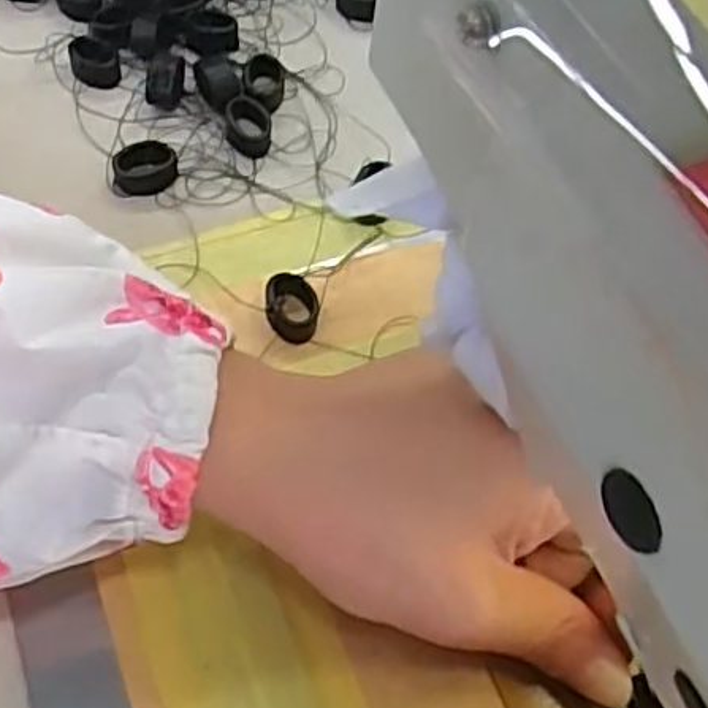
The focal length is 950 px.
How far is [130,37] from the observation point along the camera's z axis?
33.5cm

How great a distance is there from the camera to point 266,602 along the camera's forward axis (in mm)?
248

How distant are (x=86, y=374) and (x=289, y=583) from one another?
3.22 inches

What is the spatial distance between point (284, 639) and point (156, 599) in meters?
0.035

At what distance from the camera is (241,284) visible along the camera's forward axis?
0.292 meters

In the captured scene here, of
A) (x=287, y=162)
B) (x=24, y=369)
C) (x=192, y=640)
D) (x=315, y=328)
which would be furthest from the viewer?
(x=287, y=162)

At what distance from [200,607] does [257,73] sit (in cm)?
18.7

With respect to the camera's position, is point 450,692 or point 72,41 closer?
point 450,692

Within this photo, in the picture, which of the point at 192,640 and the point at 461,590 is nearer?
the point at 461,590

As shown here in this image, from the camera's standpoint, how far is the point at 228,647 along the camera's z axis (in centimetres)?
24.3

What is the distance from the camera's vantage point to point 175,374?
209 millimetres

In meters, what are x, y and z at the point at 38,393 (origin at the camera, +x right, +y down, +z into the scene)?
(-0.069, 0.009, 0.207)

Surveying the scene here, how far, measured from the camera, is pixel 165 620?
0.802 feet

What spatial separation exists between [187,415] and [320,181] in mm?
135

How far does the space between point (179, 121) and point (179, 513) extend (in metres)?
0.160

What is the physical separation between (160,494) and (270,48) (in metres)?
0.198

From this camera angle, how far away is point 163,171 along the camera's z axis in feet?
1.012

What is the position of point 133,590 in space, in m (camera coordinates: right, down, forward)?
(-0.057, 0.061, 0.248)

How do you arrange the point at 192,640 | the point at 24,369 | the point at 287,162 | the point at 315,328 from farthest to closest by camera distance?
1. the point at 287,162
2. the point at 315,328
3. the point at 192,640
4. the point at 24,369

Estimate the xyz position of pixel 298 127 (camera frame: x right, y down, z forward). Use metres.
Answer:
(-0.020, -0.080, 0.332)

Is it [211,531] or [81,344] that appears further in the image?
[211,531]

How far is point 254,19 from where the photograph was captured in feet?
1.166

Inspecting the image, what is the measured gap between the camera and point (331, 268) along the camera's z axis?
0.289 meters
